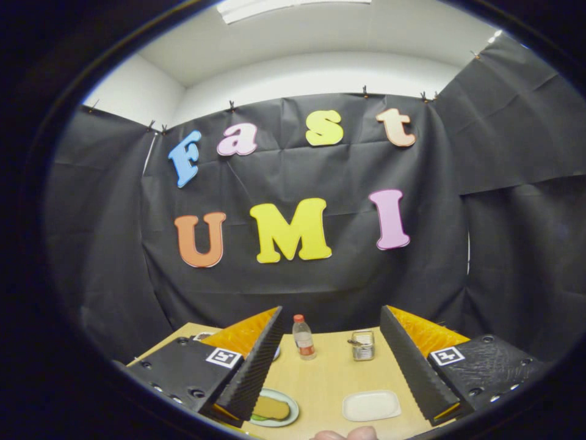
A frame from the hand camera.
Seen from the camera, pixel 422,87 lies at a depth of 77.1 cm.
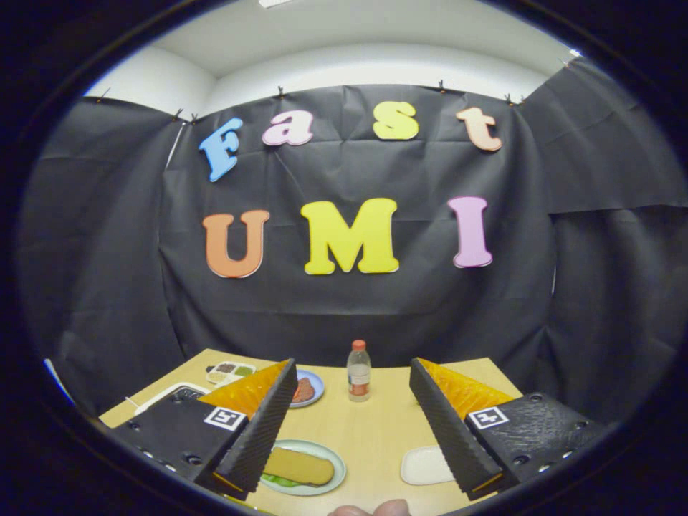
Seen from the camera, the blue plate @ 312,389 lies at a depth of 57.7 cm.
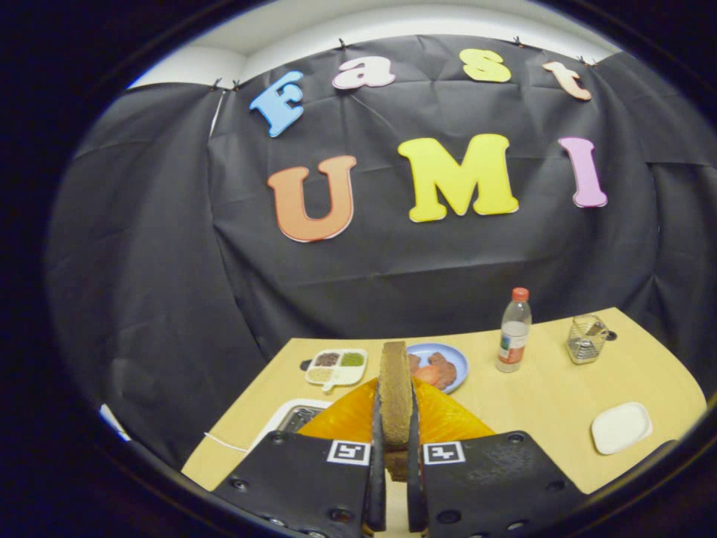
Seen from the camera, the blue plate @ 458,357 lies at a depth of 51.5 cm.
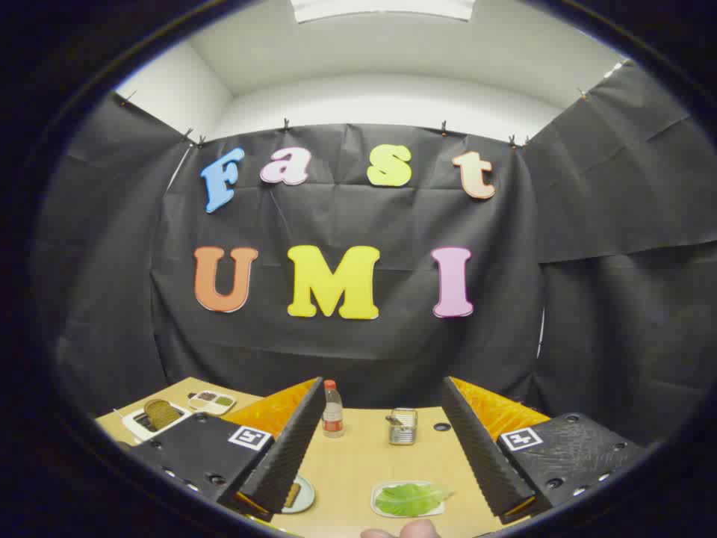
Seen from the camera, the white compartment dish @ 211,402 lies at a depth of 60.1 cm.
